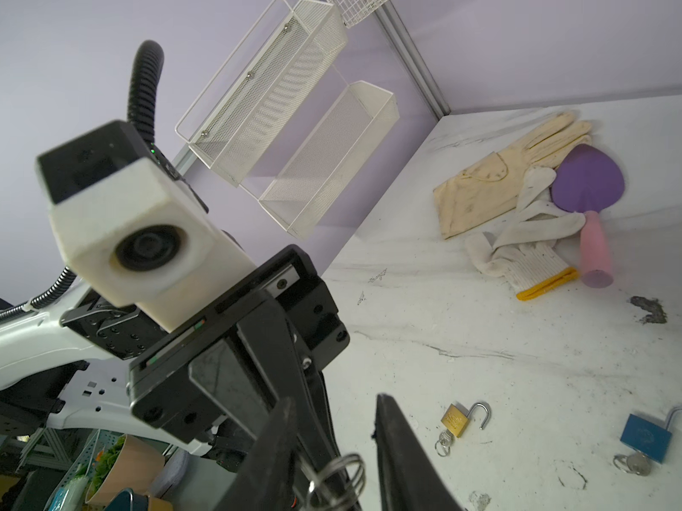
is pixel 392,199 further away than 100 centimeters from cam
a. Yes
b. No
b
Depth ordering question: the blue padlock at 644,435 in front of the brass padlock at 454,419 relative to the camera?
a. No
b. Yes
b
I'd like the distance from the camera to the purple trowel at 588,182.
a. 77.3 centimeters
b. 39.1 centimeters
b
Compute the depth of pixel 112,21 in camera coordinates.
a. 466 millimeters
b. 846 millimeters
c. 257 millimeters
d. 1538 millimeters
a
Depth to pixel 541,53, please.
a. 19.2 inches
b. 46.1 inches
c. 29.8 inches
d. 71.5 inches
a
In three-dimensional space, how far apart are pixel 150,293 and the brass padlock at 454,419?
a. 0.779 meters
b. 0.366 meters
b
